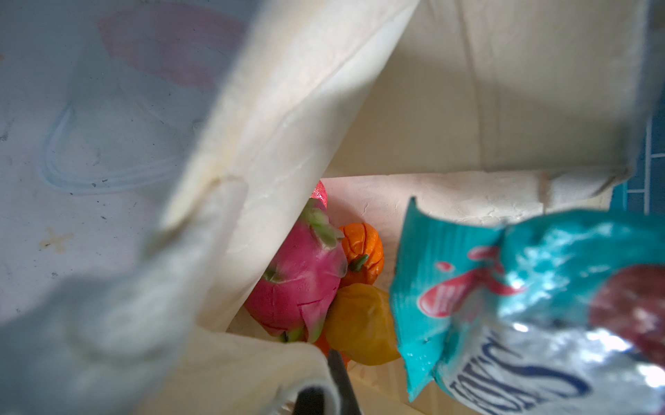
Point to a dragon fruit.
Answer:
[299,284]

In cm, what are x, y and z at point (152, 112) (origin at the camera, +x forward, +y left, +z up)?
(23.2, 17.1, 10.6)

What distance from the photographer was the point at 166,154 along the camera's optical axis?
23.9 centimetres

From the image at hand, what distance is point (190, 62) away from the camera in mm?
241

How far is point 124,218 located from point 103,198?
0.078 feet

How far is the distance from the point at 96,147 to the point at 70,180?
0.035 meters

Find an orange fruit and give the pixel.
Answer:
(361,251)

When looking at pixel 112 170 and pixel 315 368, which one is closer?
pixel 315 368

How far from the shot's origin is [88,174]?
217mm

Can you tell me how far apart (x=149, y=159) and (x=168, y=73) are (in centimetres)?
8.3

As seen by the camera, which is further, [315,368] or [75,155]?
[75,155]

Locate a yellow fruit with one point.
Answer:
[359, 323]

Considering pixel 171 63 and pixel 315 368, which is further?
pixel 171 63

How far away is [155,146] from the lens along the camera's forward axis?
0.235 meters

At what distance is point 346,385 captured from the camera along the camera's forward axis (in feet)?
0.242

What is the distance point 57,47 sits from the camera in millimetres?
202

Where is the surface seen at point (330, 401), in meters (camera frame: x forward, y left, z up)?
(0.071, -0.002, -0.050)

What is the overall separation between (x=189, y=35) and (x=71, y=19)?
0.296ft

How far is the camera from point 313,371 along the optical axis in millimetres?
63

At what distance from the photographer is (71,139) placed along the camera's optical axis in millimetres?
210
